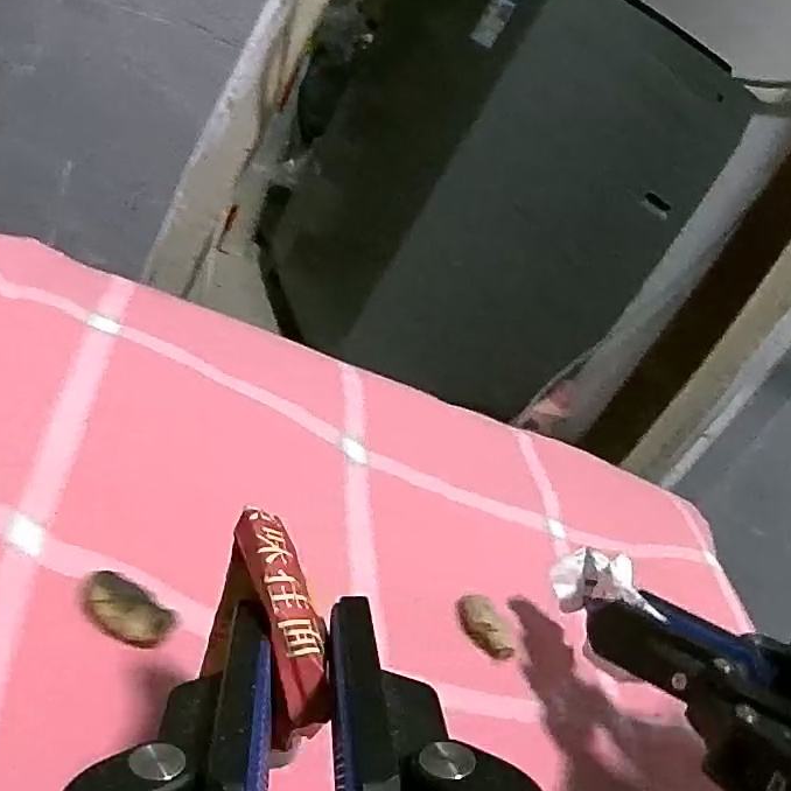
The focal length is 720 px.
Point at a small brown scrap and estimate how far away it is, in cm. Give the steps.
Pixel: (123, 608)
Edge pixels: (81, 585), (166, 635)
Size in the image = √((166 − 81)² + (635 − 585)²) = 99 px
Actual size ≈ 2.4 cm
Distance = focal length × actual size ÷ size in the image = 720 × 2.4 ÷ 99 = 17.5 cm
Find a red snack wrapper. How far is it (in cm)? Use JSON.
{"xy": [265, 576], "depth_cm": 11.2}
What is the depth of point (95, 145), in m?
0.549
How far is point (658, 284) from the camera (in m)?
1.146
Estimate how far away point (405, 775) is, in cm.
7.4
